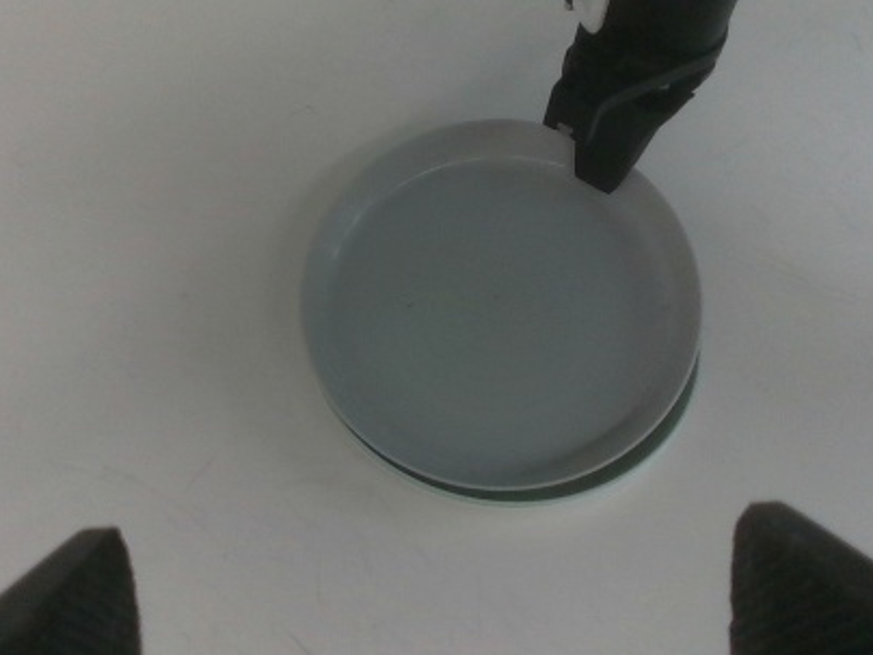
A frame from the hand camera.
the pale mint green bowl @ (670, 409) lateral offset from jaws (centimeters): 10.9 right
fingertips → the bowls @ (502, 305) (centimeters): 35.9
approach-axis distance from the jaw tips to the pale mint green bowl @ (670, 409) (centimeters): 28.1
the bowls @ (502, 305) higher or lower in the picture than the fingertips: higher
